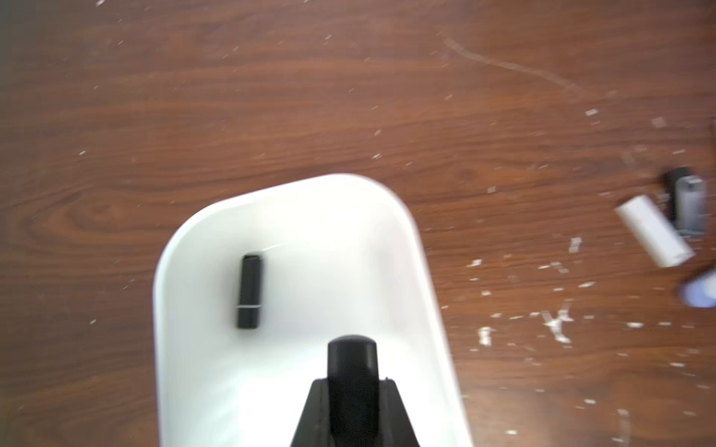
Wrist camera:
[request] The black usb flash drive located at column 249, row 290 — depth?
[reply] Maybe 21.0 cm.
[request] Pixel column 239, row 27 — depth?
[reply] Maybe 27.1 cm.
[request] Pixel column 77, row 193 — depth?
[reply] Maybe 23.8 cm.
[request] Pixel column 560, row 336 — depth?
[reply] Maybe 20.5 cm.
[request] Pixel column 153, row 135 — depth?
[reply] Maybe 24.8 cm.
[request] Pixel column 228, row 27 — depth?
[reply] Maybe 27.2 cm.
